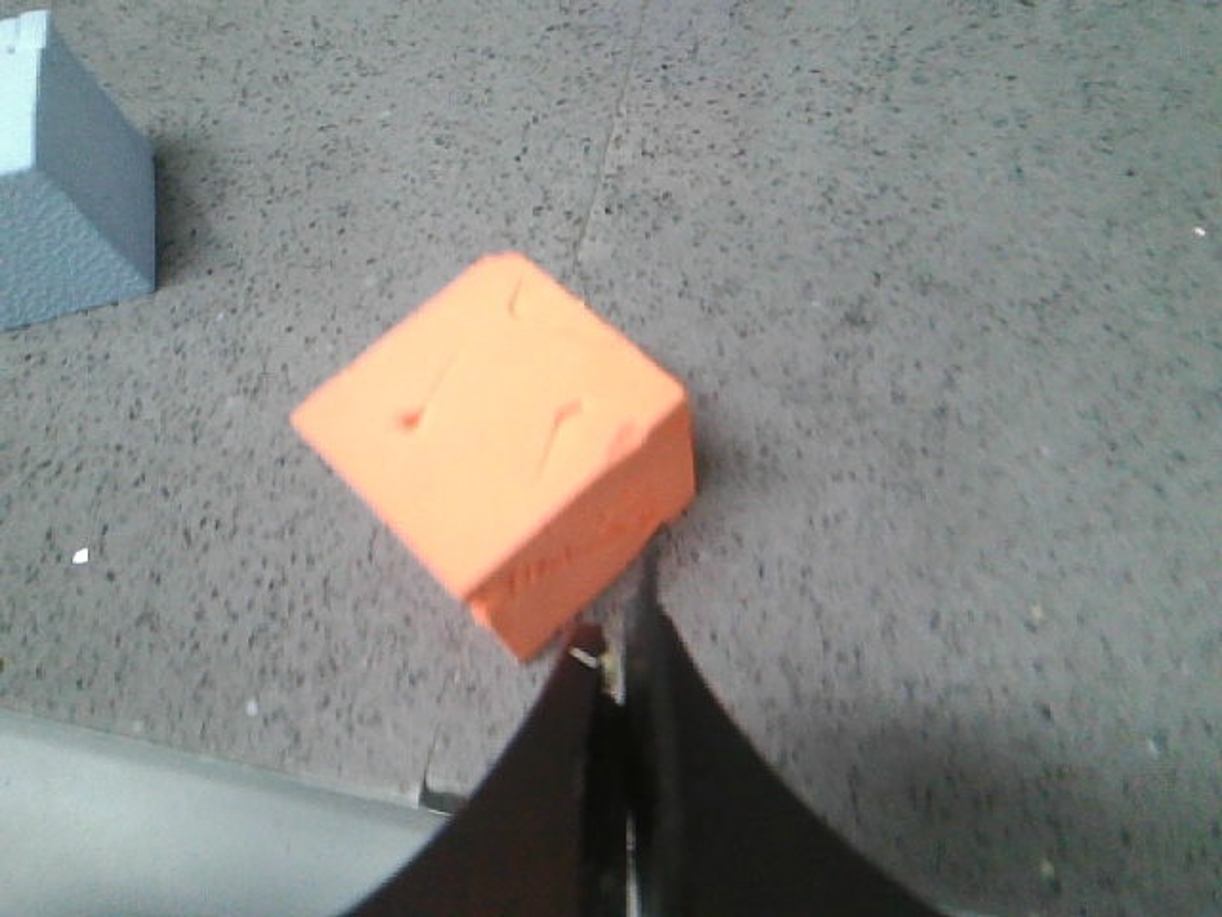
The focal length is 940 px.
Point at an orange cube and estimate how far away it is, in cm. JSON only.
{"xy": [506, 430], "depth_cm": 19.3}
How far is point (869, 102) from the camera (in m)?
0.299
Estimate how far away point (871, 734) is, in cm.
21.6
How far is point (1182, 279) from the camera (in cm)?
25.8
